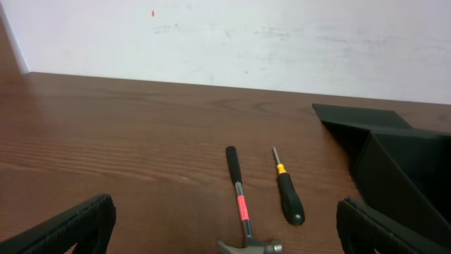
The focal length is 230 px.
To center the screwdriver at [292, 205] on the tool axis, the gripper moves 8.0 centimetres right and 13.7 centimetres down.
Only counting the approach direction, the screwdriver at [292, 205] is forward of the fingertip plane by 13.8 centimetres.
